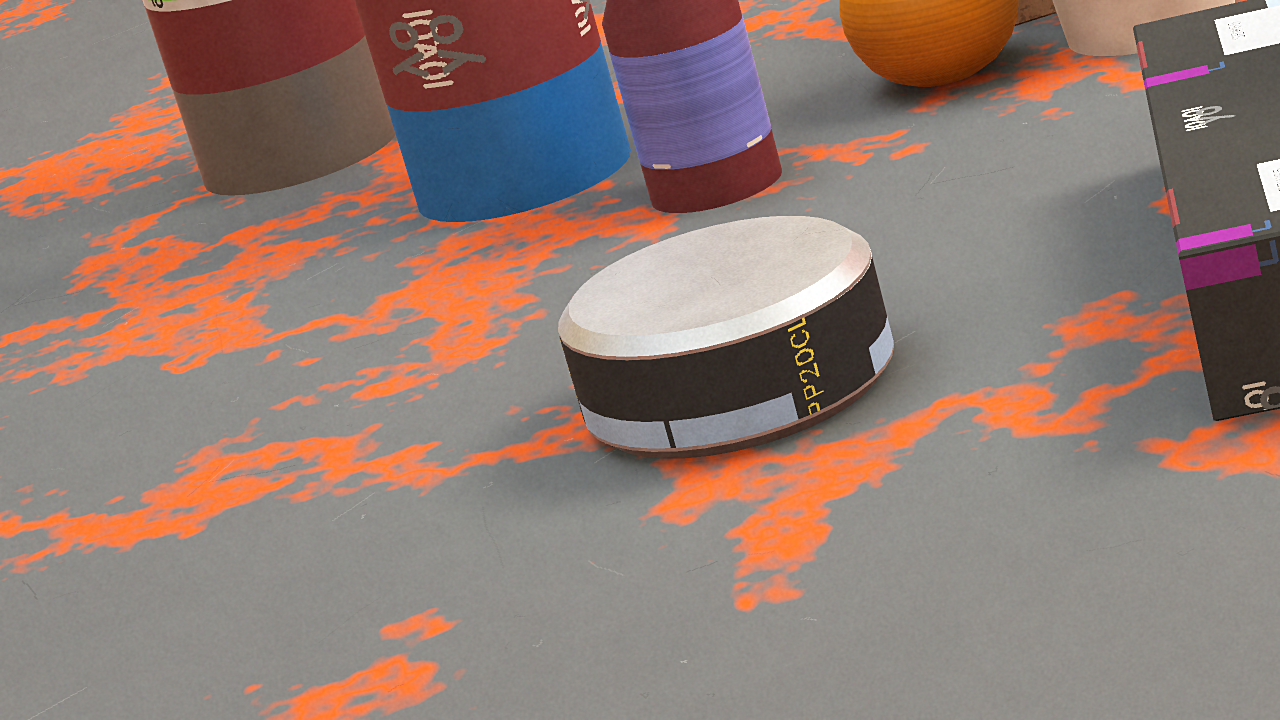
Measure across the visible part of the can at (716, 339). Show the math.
Actual size ≈ 8.3 cm
Edges: (571, 376), (882, 298)
Size in the image = √((882 − 571)² + (376 − 298)²) = 321 px
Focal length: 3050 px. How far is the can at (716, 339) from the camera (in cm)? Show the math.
Depth = focal length × actual size / size in the image = 3050 × 8.3 / 321 = 78.9 cm
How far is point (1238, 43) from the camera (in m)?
0.836
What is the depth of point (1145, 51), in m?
0.851
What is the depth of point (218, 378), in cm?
93.7
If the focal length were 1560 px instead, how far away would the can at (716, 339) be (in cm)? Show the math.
Depth = focal length × actual size / size in the image = 1560 × 8.3 / 321 = 40.3 cm
